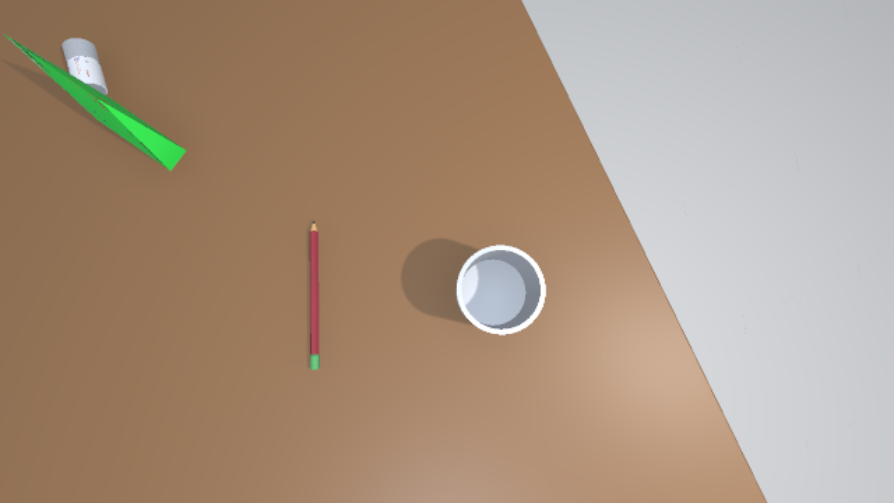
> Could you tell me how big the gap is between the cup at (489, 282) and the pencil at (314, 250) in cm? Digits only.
13.0
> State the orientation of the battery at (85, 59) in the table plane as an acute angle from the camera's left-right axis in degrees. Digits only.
70
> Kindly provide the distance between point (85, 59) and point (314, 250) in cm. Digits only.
29.4
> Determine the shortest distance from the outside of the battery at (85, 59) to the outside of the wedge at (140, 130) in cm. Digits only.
0.7
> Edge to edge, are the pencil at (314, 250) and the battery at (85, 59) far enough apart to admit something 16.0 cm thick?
Yes
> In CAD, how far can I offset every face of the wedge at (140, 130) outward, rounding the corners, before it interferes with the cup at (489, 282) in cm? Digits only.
30.0
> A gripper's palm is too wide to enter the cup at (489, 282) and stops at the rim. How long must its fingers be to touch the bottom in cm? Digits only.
7.1
